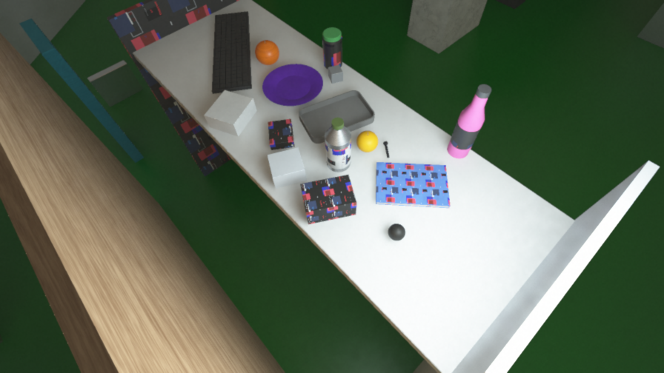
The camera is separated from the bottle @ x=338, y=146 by eighty-eight centimetres.
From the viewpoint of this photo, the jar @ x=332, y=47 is one hundred twelve centimetres away.
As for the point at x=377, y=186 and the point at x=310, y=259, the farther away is the point at x=310, y=259.
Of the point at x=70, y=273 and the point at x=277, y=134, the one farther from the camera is the point at x=277, y=134.
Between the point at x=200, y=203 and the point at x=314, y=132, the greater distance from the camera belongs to the point at x=200, y=203.
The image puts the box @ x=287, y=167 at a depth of ninety-three centimetres.
